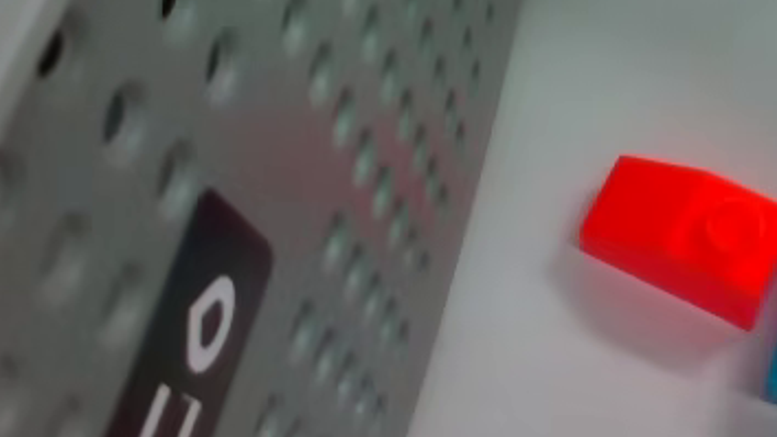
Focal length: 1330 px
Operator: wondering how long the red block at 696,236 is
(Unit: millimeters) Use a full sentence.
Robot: Measured end to end, the red block at 696,236 is approximately 32 mm.
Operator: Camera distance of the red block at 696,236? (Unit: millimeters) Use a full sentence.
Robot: From the viewpoint of this photo, the red block at 696,236 is 209 mm away.
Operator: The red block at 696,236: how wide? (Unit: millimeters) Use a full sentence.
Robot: The physical width of the red block at 696,236 comes out to 21 mm.
